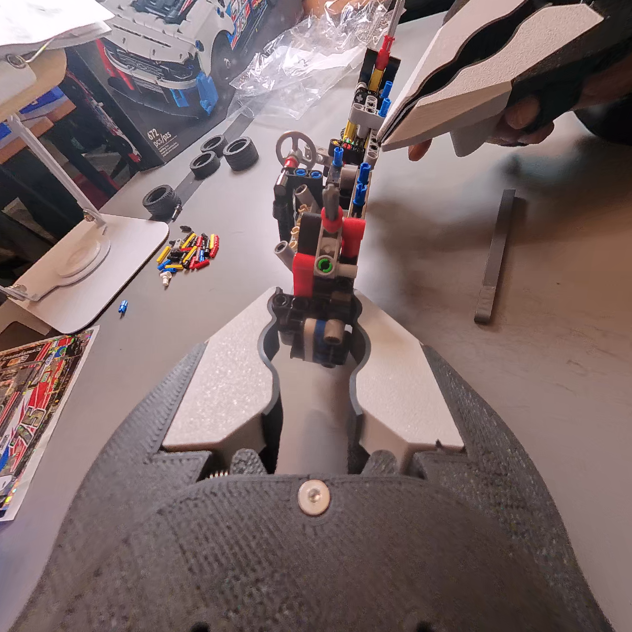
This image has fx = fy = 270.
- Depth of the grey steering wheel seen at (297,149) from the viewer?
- It's about 15.6 cm away.
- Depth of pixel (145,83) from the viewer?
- It's about 39.2 cm away.
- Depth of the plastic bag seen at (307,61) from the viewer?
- It's about 41.9 cm away.
